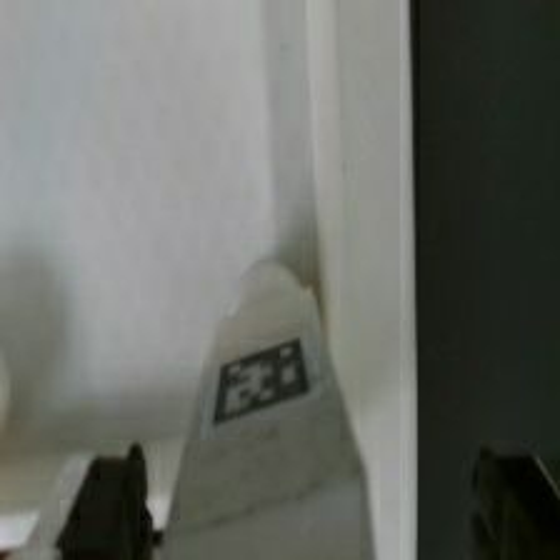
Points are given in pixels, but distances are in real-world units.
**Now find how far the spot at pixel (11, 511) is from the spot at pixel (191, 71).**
About 4.5 inches, straight-line.

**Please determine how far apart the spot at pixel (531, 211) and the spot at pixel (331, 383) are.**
Around 4.3 inches, point to point.

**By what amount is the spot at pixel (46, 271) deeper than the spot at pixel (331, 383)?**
The gap is 2.4 inches.

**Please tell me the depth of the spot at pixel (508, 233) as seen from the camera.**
About 5.9 inches from the camera.

